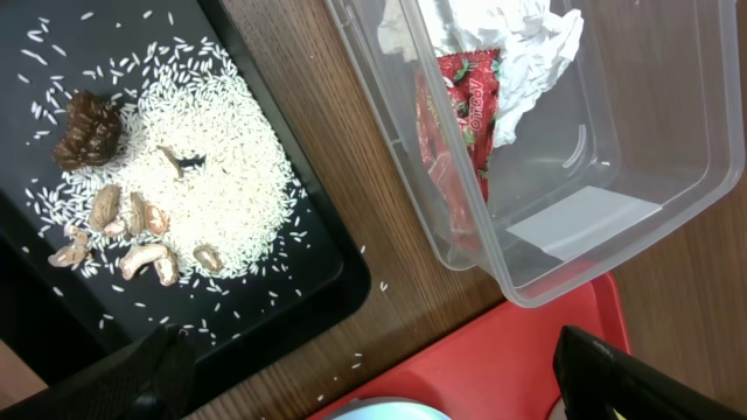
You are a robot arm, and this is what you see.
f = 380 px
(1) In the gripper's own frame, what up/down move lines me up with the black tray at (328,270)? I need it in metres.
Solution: The gripper should go 0.091 metres down.
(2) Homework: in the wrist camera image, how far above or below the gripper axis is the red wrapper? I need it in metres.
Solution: Just 0.047 metres up.
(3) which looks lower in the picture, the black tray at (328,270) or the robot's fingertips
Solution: The robot's fingertips are lower in the picture.
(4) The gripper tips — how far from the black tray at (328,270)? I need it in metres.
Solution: Close to 0.190 metres.
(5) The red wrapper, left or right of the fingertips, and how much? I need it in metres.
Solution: Should be 0.063 metres to the right.
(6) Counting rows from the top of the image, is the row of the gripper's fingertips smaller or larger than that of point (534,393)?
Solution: The row number is smaller for the gripper's fingertips.
